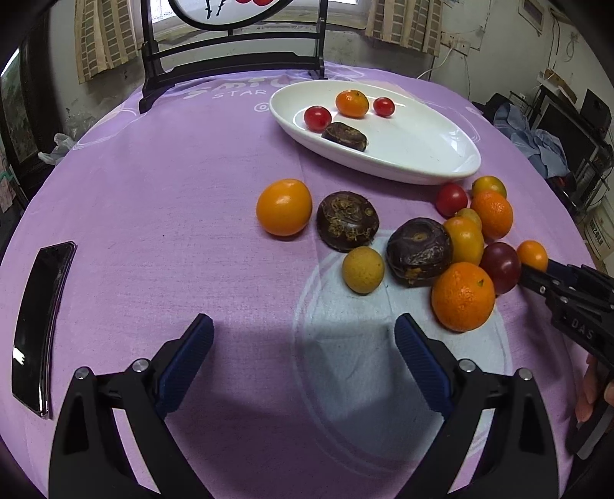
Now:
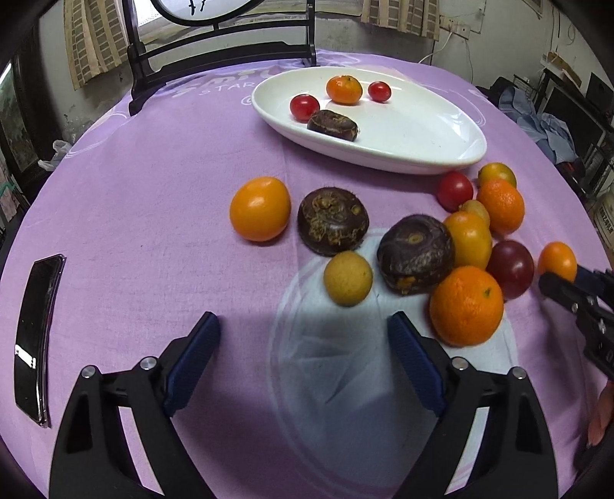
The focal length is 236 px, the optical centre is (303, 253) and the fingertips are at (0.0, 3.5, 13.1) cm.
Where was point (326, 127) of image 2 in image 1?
[340, 138]
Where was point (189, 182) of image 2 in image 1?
[210, 180]
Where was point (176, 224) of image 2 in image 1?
[200, 218]
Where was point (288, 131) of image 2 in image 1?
[306, 139]
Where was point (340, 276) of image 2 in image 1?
[359, 265]
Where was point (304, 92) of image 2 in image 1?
[317, 104]
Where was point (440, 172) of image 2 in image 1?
[438, 183]
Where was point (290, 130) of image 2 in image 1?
[308, 138]
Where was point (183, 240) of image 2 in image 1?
[207, 233]
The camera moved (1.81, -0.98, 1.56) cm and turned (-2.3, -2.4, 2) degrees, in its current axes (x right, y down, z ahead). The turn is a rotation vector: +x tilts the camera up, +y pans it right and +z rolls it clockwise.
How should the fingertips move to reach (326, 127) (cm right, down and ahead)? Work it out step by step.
Match in image 1: (340, 138)
Lens distortion: large, but it has little effect on this depth
With the camera's turn undone = (340, 138) rotated by (2.3, 2.4, -2) degrees = (347, 124)
Parallax in x = 347 − 326 = 21 px
Pixels from centre = 347 − 303 = 44 px
Depth = (focal length × move right − pixels from centre × move ahead) ÷ parallax = (236 × 1.81 − 44 × 1.56) ÷ 21 = (427.16 − 68.64) ÷ 21 = 358.52 ÷ 21 = 17.1 cm
Right of the camera ≈ 1.9 cm
Down from the camera ≈ -10.2 cm
From the fingertips = (right, down, depth) − fingertips = (1.9, -10.2, 17.1) − (0.0, 3.5, 13.1) = (1.9, -13.7, 4.0) cm
If I closed now, would that point be between the fingertips? no
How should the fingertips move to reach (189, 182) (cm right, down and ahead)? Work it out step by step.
Match in image 1: (210, 180)
Lens distortion: too large to triangulate
Depth ≈ 17.1 cm
Right of the camera ≈ -9.3 cm
Down from the camera ≈ -5.7 cm
From the fingertips = (right, down, depth) − fingertips = (-9.3, -5.7, 17.1) − (0.0, 3.5, 13.1) = (-9.3, -9.2, 4.0) cm
If I closed now, would that point be between the fingertips? no
